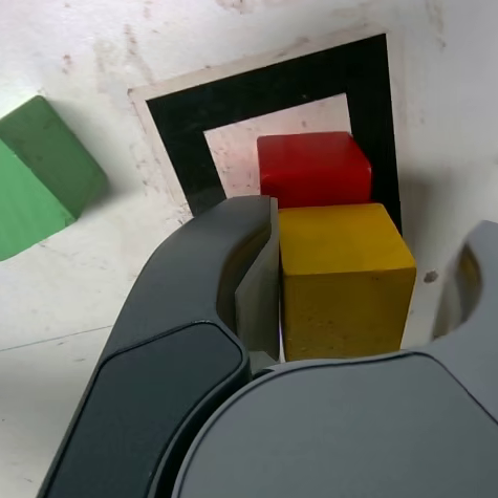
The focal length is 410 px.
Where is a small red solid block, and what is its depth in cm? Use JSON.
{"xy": [311, 168], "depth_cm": 14.3}
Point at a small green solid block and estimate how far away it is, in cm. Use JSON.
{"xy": [16, 183], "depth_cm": 13.9}
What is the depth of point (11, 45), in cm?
14.8
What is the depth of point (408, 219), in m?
0.20
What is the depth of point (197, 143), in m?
0.17
